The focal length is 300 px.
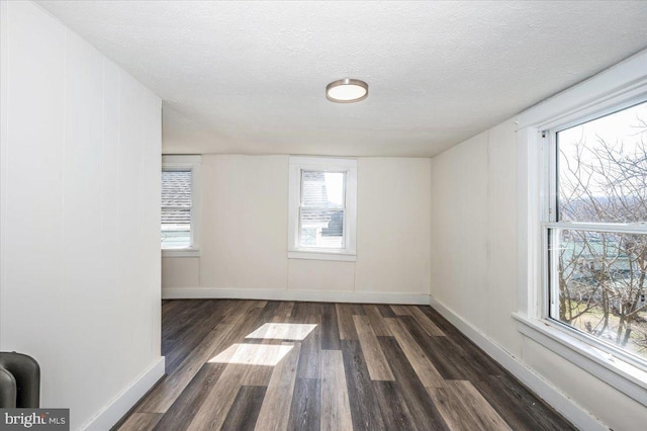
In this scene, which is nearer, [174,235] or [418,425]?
[418,425]

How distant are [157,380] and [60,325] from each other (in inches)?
45.2

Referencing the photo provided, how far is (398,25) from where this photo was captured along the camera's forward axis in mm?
1352

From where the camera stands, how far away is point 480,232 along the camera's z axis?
3100 mm

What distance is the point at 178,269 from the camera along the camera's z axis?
4531mm

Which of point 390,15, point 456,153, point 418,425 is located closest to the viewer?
point 390,15

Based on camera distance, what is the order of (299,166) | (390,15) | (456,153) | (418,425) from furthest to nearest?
(299,166) > (456,153) > (418,425) > (390,15)

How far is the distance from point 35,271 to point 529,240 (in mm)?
3088

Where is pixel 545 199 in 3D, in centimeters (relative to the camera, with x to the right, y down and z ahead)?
(174, -12, 233)

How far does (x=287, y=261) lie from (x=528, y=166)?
3.27 m

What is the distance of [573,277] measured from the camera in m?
2.13

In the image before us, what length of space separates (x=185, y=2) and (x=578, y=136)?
8.31ft

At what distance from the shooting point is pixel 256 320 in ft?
12.0

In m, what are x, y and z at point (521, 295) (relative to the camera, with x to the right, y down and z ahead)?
(1.63, 0.66, 2.44)

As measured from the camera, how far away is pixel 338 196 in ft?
15.0

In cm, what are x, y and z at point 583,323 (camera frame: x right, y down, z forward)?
(177, 73, 202)

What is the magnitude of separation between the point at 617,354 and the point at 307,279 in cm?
342

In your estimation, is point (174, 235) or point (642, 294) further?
point (174, 235)

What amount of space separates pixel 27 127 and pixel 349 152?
11.2 feet

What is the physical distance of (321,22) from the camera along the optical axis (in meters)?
1.34

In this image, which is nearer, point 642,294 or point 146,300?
point 642,294

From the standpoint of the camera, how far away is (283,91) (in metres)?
2.12

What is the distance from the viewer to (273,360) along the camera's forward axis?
2.65 m
